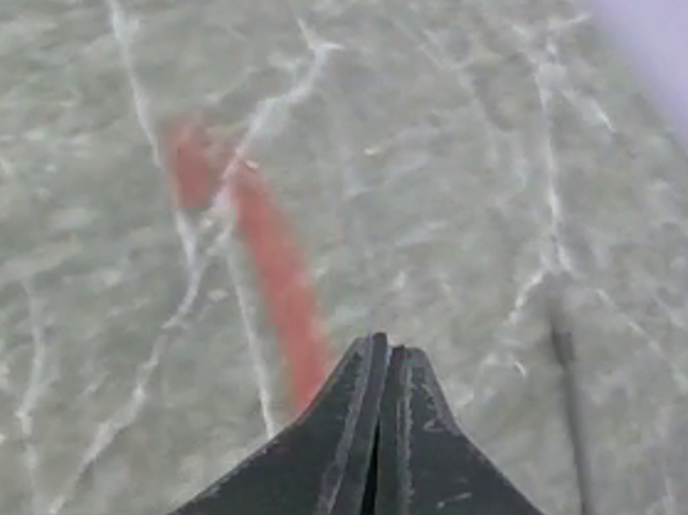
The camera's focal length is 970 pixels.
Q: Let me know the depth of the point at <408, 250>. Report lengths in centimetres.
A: 54.4
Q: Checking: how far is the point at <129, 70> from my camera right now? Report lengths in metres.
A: 0.525
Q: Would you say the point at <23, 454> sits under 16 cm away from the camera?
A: nope
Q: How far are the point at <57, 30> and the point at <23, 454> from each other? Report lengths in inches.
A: 9.0
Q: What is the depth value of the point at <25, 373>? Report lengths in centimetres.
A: 42.4
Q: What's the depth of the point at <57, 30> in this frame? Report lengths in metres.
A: 0.518
